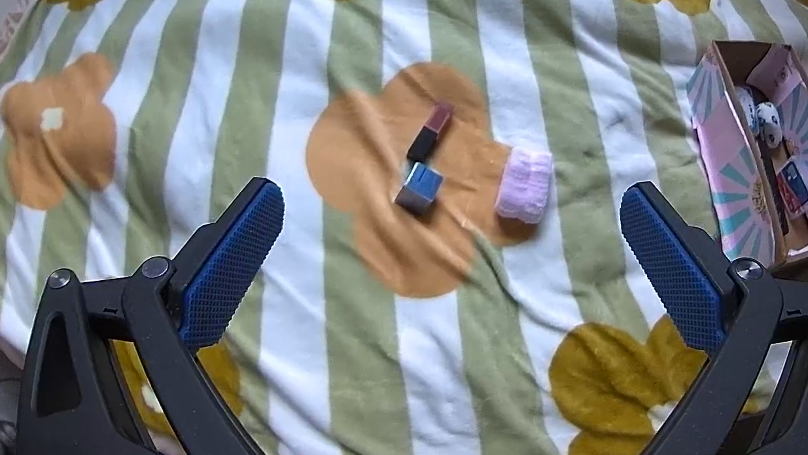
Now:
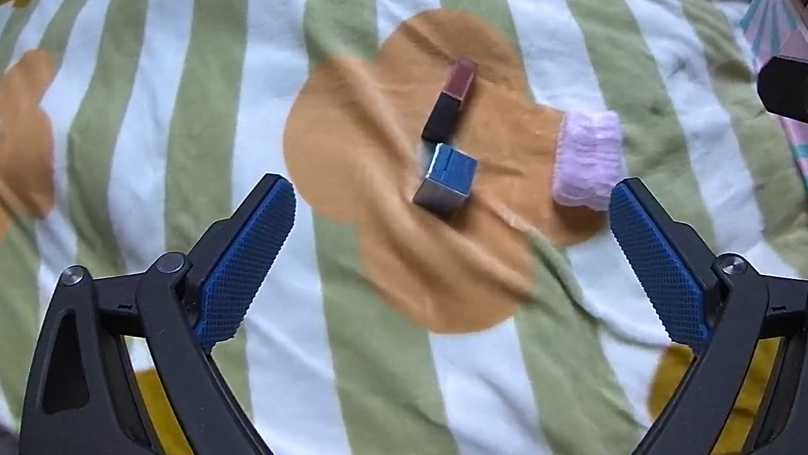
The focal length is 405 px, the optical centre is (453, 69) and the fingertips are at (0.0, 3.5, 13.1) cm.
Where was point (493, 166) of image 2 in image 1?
[456, 183]
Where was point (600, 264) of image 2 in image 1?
[527, 263]
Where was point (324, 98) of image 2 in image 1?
[338, 121]
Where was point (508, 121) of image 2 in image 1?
[471, 151]
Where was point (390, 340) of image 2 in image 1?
[367, 296]
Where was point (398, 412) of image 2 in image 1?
[366, 350]
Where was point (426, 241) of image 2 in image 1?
[401, 231]
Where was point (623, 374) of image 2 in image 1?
[533, 346]
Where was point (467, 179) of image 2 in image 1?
[434, 189]
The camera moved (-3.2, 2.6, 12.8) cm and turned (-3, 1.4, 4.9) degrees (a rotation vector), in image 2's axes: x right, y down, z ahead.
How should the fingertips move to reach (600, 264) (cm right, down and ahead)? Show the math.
Same point in image 1: (527, 263)
Lens distortion: too large to triangulate
Estimated depth ≈ 27.9 cm
Right of the camera ≈ 11.6 cm
Down from the camera ≈ 15.5 cm
From the fingertips = (right, down, depth) - fingertips = (11.6, 15.5, 27.9) - (0.0, 3.5, 13.1) = (11.6, 12.0, 14.8) cm
Would the fingertips close on that exact spot? no
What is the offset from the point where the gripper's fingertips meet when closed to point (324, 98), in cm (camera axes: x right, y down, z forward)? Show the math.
Same point in image 1: (338, 121)
Lens distortion: too large to triangulate
Estimated depth ≈ 35.2 cm
Right of the camera ≈ -11.7 cm
Down from the camera ≈ 2.6 cm
From the fingertips = (right, down, depth) - fingertips = (-11.7, 2.6, 35.2) - (0.0, 3.5, 13.1) = (-11.7, -0.9, 22.1) cm
Would the fingertips close on that exact spot? no
